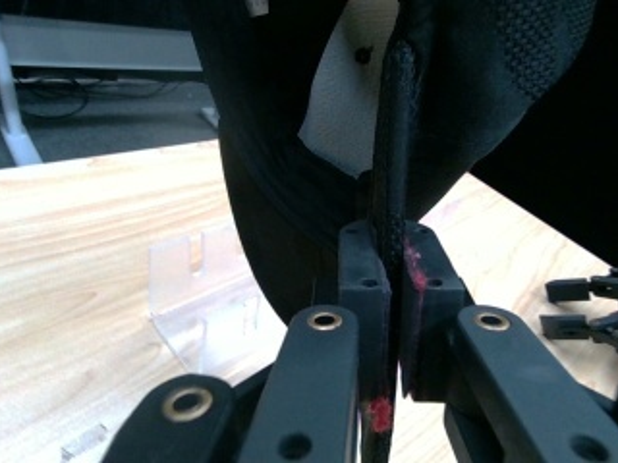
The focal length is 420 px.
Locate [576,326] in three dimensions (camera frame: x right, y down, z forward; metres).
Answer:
(0.240, 0.086, 0.355)

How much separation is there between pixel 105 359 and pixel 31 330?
2.01 inches

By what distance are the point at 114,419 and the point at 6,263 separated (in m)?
0.15

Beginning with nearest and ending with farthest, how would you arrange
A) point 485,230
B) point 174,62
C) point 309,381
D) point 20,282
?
point 309,381 < point 20,282 < point 485,230 < point 174,62

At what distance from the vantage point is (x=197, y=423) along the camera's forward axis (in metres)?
0.05

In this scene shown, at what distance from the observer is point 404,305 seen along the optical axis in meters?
0.09

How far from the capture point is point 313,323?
7.1 centimetres

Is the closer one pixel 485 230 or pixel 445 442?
pixel 445 442

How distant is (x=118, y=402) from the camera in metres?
0.26

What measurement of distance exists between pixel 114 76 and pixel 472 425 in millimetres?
2200

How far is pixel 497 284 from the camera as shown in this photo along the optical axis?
0.43m

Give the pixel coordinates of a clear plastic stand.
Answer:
(196,290)

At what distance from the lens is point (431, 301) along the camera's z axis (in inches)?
3.03

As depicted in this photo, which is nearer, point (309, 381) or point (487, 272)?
point (309, 381)

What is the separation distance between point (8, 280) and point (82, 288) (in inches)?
1.82

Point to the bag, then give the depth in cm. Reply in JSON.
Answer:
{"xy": [396, 126], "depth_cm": 8.4}

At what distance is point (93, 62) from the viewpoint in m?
1.63

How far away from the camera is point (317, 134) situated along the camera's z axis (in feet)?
0.42

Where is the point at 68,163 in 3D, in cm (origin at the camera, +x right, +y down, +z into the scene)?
(-23.3, -6.7, 42.6)
